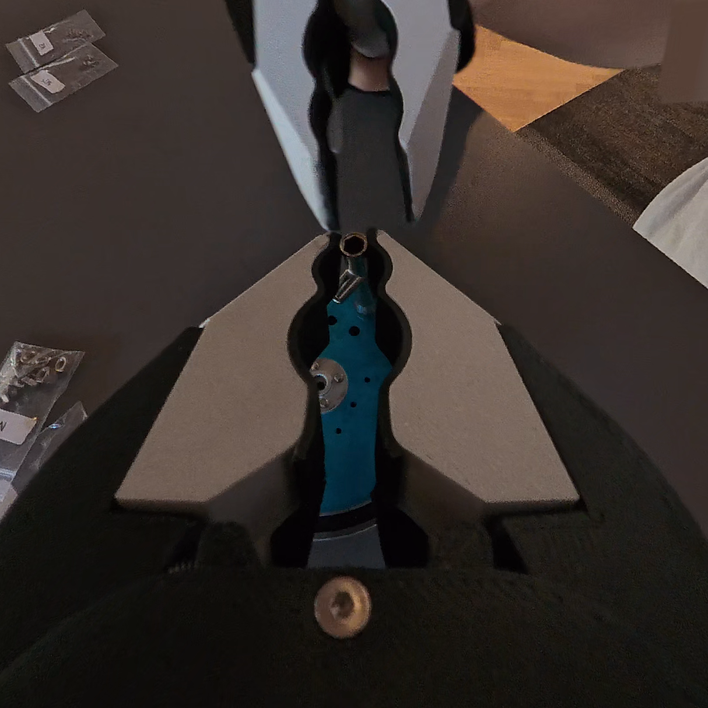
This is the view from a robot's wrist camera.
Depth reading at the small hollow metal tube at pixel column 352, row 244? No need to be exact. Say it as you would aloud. six inches
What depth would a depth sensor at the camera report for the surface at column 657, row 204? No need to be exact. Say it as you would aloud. eleven inches
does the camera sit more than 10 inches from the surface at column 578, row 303 no
